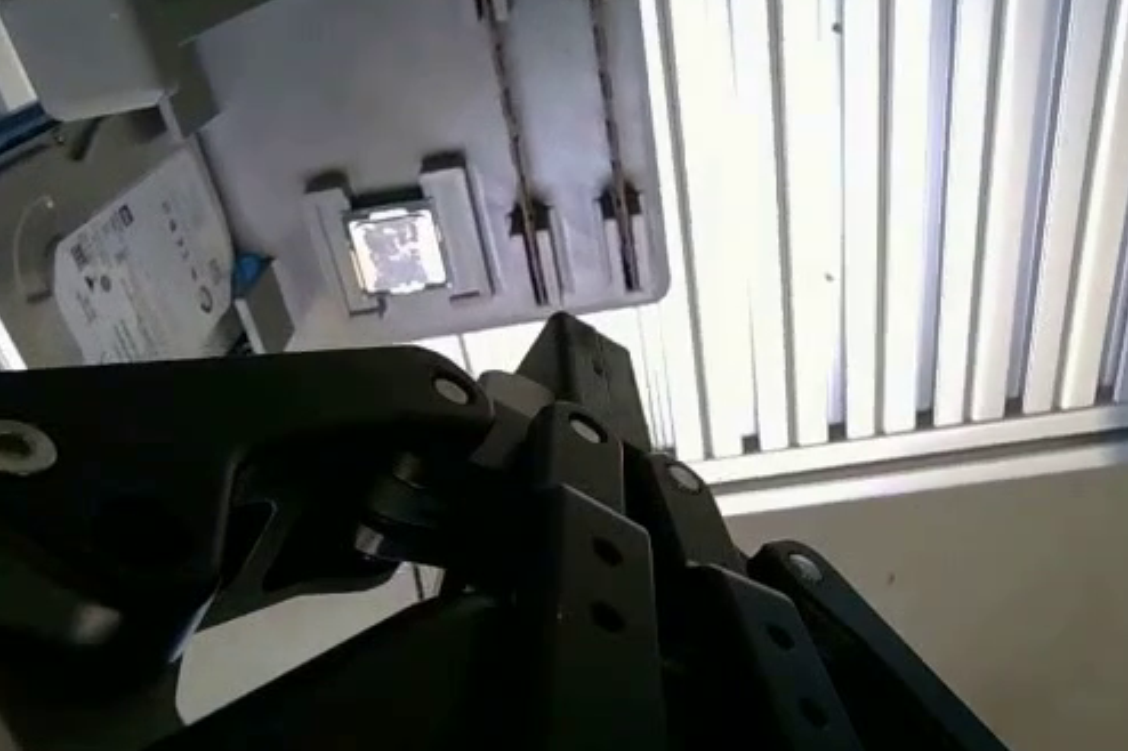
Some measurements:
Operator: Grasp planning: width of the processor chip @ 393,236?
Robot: 3.6 centimeters
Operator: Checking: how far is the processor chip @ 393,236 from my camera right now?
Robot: 35.1 centimeters
